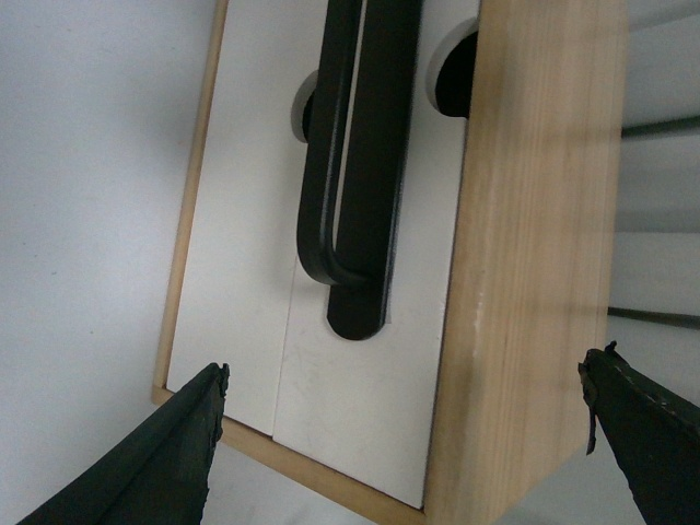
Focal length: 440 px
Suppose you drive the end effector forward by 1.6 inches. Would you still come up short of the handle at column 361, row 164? Yes
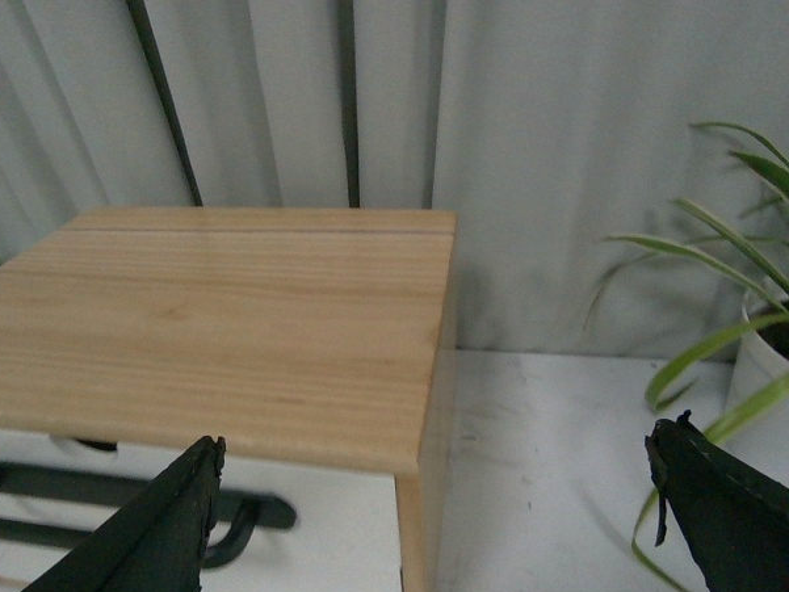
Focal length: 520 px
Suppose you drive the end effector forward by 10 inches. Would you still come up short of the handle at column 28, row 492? No
